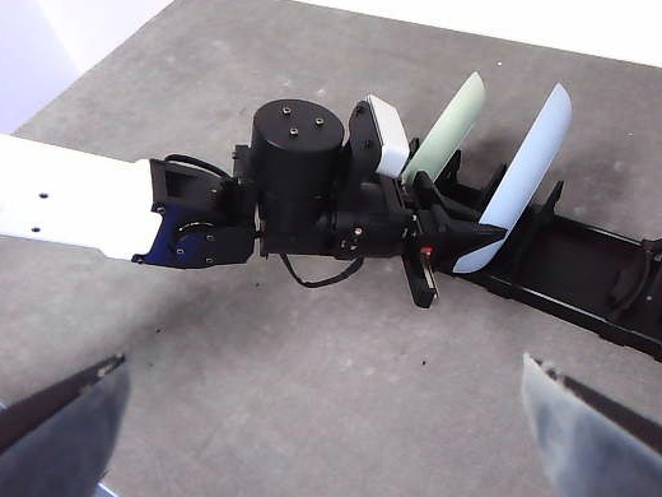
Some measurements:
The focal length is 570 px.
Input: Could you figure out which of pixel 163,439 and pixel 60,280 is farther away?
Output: pixel 60,280
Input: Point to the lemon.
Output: not visible
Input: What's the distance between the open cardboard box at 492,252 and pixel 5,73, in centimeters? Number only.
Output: open cardboard box not visible
